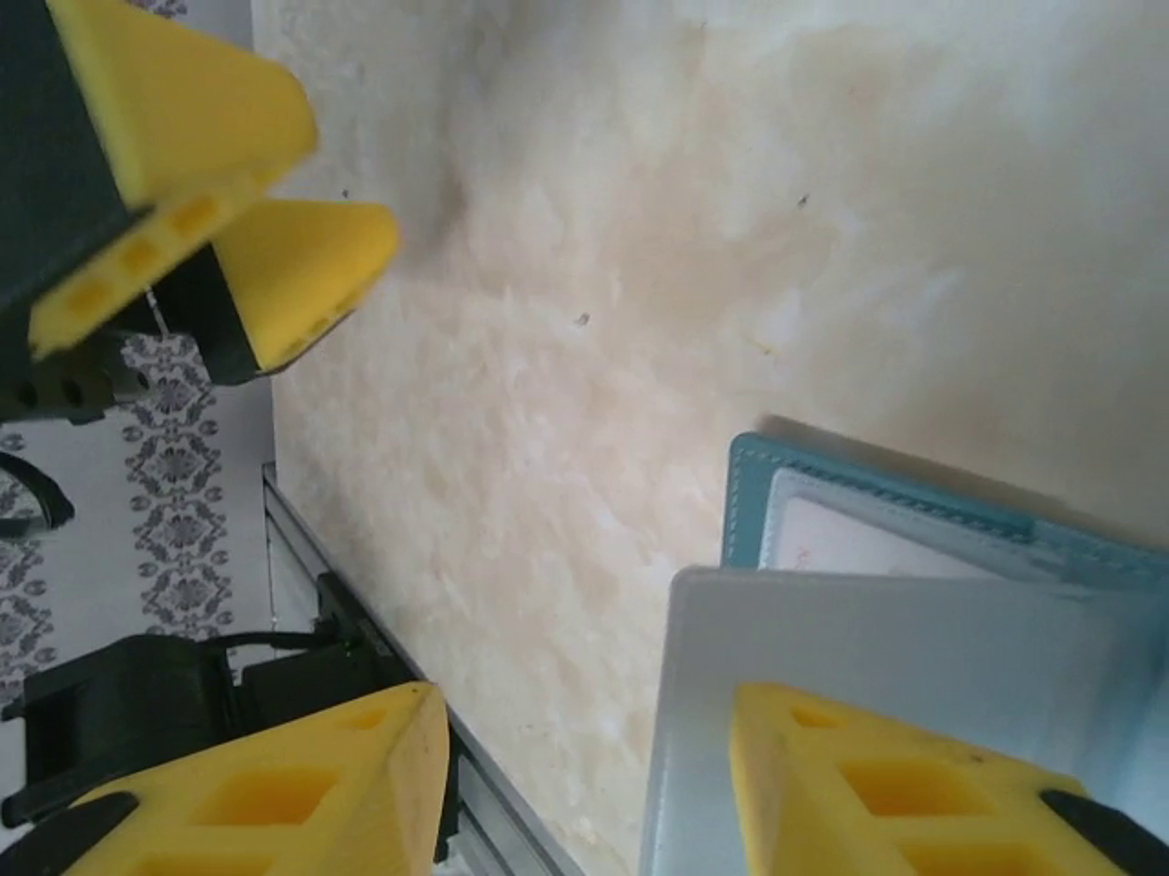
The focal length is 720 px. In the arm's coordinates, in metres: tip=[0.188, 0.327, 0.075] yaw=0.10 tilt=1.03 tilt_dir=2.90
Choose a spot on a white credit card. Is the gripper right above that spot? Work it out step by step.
White credit card: pixel (822, 539)
Spot straight below the gripper: (696, 680)
Gap right in the picture: about -0.011 m, ignoring height (the point only appears right of the landing spot because of the viewpoint)
Gap up in the picture: about 0.012 m
Picture right, in the arm's axes = (cos(yaw), sin(yaw)) = (cos(0.10), sin(0.10)) = (0.995, 0.100)
Picture up, in the arm's axes = (-sin(yaw), cos(yaw)) = (-0.100, 0.995)
Move = gap right * picture right + gap up * picture up = -0.011 * (0.995, 0.100) + 0.012 * (-0.100, 0.995) = (-0.012, 0.011) m
New position = tip + move = (0.188, 0.327) + (-0.012, 0.011) = (0.176, 0.338) m
Length of the move = sqrt((-0.012)^2 + 0.011^2) = 0.016 m
Lined up (within 0.02 m)? 0.016 < 0.02, so yes
